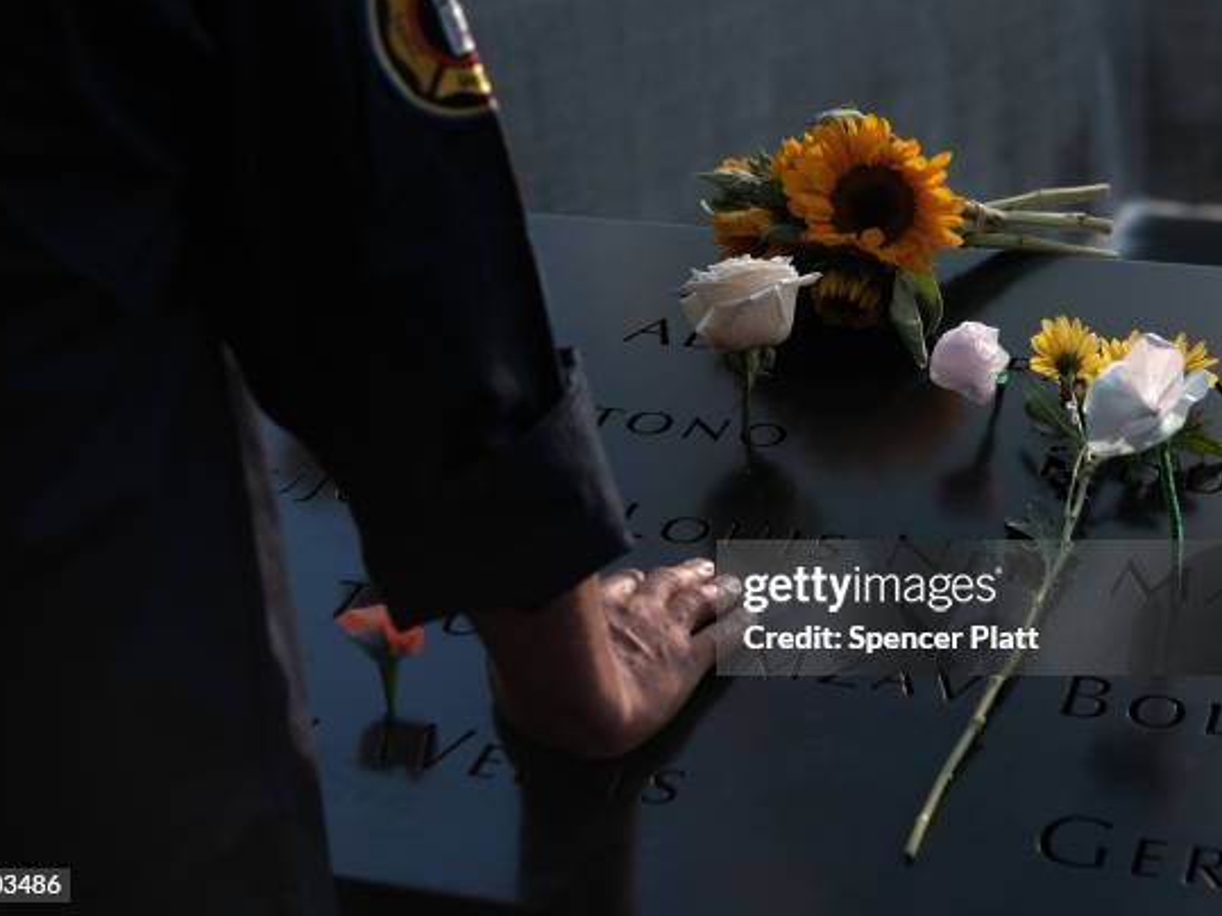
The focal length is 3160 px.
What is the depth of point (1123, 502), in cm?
160.8
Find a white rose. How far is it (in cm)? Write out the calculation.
Position in the image: (744, 302)
Opposite edges: (683, 314), (817, 277)
Apparent size = √((817 − 683)² + (314 − 277)²) = 139 px
Physical size ≈ 7.4 cm
Distance from the camera = focal length × physical size ÷ apparent size = 3160 × 7.4 ÷ 139 = 168.2 cm
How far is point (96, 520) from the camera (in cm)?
118.9
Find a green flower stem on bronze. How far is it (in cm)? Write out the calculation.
Position in the image: (1014, 656)
Opposite edges: (910, 860), (1096, 465)
Apparent size = √((1096 − 910)² + (860 − 465)²) = 437 px
Physical size ≈ 21.8 cm
Distance from the camera = focal length × physical size ÷ apparent size = 3160 × 21.8 ÷ 437 = 157.6 cm
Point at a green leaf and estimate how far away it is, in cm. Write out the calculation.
Position in the image: (910, 318)
Opposite edges: (898, 275), (921, 368)
Apparent size = √((921 − 898)² + (368 − 275)²) = 96 px
Physical size ≈ 5.4 cm
Distance from the camera = focal length × physical size ÷ apparent size = 3160 × 5.4 ÷ 96 = 177.8 cm
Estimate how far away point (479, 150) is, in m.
1.19
